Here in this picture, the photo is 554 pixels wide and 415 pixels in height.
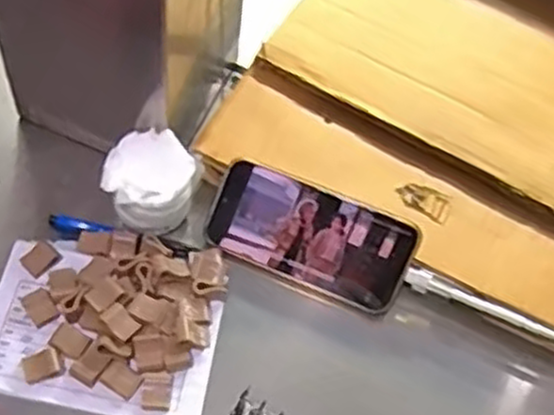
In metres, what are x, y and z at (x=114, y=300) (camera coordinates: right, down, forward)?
(-0.121, 0.070, 0.550)

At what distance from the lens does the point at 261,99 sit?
66.8cm

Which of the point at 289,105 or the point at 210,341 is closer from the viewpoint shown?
the point at 210,341

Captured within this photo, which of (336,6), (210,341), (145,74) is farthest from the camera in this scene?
(336,6)

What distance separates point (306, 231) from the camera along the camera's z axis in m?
0.601

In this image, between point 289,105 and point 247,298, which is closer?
point 247,298

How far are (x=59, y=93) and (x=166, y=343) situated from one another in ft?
0.799

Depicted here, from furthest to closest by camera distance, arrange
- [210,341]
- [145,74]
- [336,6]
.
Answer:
[336,6], [145,74], [210,341]

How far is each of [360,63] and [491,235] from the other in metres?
0.180

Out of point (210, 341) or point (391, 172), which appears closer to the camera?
point (210, 341)

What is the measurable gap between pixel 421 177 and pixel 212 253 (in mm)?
184

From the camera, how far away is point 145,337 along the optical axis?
1.776 ft

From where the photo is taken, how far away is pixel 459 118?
0.653 metres

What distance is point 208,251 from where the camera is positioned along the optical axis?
1.977ft

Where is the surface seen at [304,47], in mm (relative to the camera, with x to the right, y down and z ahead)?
(21, -136, 678)

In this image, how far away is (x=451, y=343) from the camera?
1.990ft

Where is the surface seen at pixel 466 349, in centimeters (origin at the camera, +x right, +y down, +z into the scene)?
(14.6, 11.2, 60.4)

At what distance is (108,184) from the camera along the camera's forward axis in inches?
22.67

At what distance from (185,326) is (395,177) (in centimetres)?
21.6

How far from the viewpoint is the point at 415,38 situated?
0.670 metres

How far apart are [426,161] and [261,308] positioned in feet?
0.607

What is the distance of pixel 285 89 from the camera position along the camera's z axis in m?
0.675

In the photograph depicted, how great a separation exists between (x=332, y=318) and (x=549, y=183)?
202 millimetres
